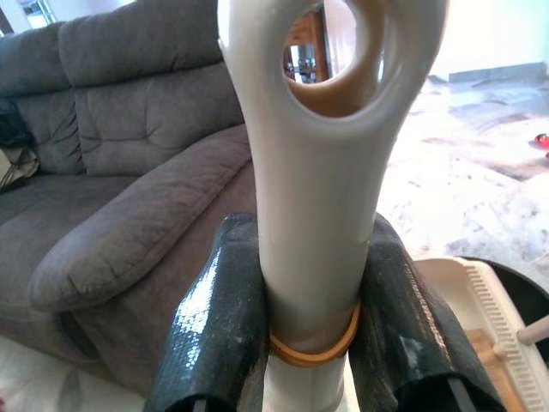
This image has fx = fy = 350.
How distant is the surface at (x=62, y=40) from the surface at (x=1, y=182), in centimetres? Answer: Just about 54.4cm.
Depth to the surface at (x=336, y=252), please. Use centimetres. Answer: It's roughly 6.0cm from the lens.
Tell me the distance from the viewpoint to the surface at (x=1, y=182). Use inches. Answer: The surface at (x=1, y=182) sits about 48.7in away.
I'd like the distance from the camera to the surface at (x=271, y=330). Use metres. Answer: About 0.070m.
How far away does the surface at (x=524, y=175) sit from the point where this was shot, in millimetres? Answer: Close to 1488mm.
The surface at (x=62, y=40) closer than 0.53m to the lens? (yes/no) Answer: No.
